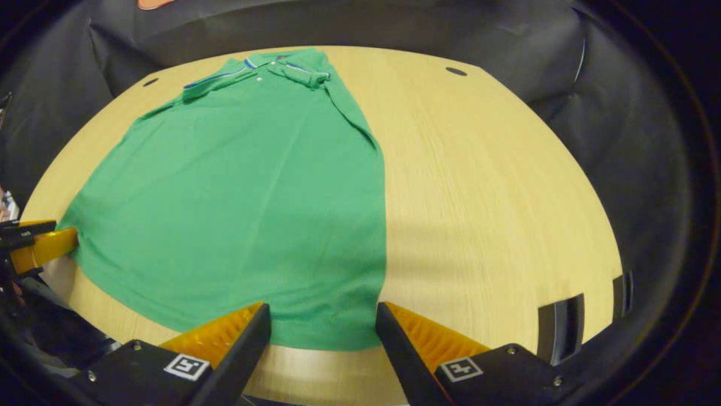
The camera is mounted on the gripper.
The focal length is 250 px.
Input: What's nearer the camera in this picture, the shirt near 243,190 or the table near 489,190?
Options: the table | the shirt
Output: the shirt
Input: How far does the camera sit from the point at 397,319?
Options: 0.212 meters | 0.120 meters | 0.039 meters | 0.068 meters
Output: 0.120 meters
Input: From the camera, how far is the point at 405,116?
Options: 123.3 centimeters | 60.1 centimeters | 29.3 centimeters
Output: 29.3 centimeters
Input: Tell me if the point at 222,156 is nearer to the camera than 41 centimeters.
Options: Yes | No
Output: Yes
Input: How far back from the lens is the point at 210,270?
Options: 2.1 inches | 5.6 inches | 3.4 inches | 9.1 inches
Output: 5.6 inches
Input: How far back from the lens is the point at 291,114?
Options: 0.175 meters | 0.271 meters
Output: 0.271 meters
